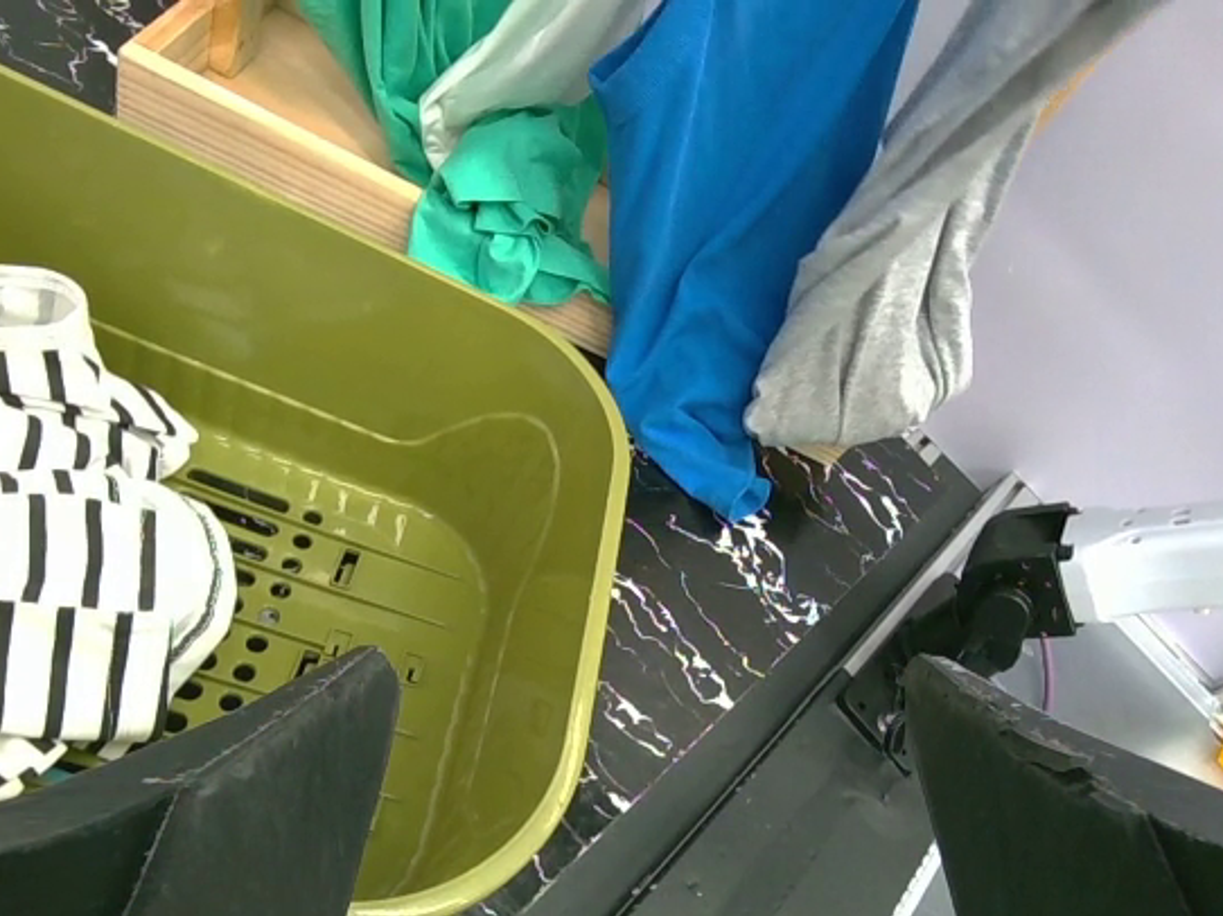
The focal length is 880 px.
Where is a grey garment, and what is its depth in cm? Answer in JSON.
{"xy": [869, 350], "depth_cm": 60.5}
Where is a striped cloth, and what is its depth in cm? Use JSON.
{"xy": [86, 580], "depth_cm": 31.7}
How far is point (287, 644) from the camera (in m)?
0.424
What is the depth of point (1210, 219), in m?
0.692
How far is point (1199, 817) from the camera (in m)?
0.079
